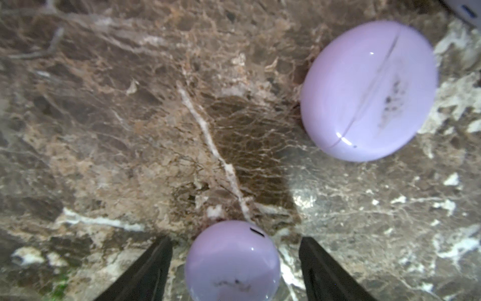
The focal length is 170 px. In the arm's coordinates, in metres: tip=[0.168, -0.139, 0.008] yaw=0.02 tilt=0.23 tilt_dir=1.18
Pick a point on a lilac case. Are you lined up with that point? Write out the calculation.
Lilac case: pixel (231, 262)
Going straight down, the gripper lands at: (235, 245)
Offset right in the picture ≈ -0.003 m
Offset up in the picture ≈ 0.006 m (measured parallel to the ground, though from here the point appears below the landing spot)
Picture right, in the arm's axes = (cos(yaw), sin(yaw)) = (cos(0.02), sin(0.02)) = (1.000, 0.020)
Picture up, in the arm's axes = (-sin(yaw), cos(yaw)) = (-0.020, 1.000)
Move = offset right * picture right + offset up * picture up = -0.003 * (1.000, 0.020) + 0.006 * (-0.020, 1.000) = (-0.003, 0.006) m
Target = tip + move = (0.168, -0.139) + (-0.003, 0.006) = (0.165, -0.133) m
Length of the move = sqrt((-0.003)^2 + 0.006^2) = 0.007 m
Lined up (within 0.02 m)? 0.007 < 0.02, so yes
